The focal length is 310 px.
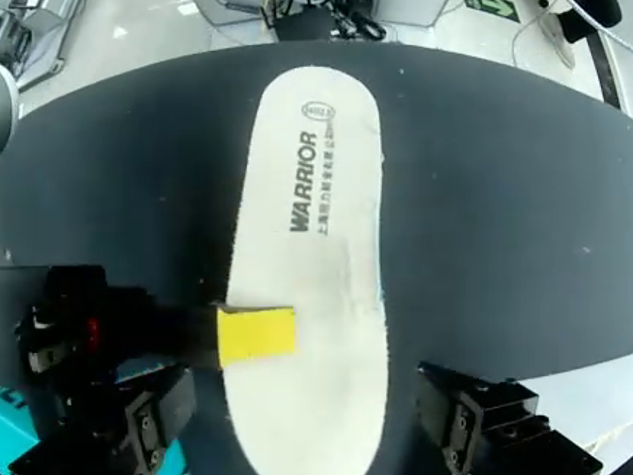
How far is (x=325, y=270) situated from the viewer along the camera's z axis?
145 mm

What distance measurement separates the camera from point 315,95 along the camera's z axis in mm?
153

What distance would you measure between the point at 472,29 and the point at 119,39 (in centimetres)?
155.3

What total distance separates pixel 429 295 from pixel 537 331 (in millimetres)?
159

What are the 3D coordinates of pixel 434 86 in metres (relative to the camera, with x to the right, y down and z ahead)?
(0.121, -0.155, 0.270)

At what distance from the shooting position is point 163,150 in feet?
0.943

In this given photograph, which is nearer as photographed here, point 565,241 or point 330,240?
point 330,240

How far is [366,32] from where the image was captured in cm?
86.8

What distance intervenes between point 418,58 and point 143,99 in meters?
0.302

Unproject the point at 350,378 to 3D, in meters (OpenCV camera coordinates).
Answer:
(0.018, 0.070, 0.142)

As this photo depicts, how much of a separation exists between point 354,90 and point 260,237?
95mm

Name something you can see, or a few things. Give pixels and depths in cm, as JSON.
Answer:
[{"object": "white insole", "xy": [323, 269], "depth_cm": 14.5}]

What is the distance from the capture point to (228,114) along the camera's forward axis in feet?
0.925

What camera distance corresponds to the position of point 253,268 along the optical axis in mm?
142

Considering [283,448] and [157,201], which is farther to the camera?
[157,201]

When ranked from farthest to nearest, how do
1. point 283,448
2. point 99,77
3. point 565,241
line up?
1. point 99,77
2. point 565,241
3. point 283,448

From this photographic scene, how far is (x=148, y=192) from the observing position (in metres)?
0.292

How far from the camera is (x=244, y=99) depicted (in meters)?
0.280
